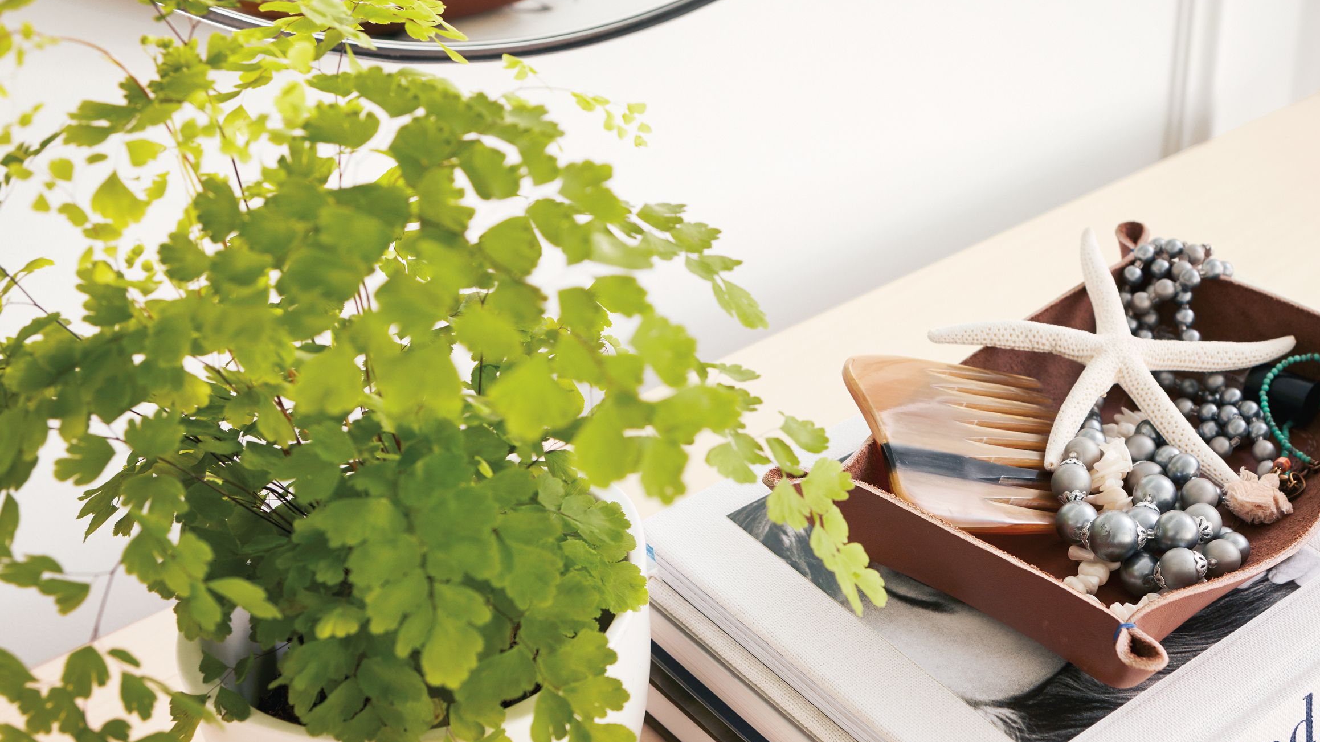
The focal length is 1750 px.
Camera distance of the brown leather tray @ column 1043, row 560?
~25.2 inches
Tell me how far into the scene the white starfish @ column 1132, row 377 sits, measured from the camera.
~27.2 inches
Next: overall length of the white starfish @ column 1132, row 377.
~6.2 inches
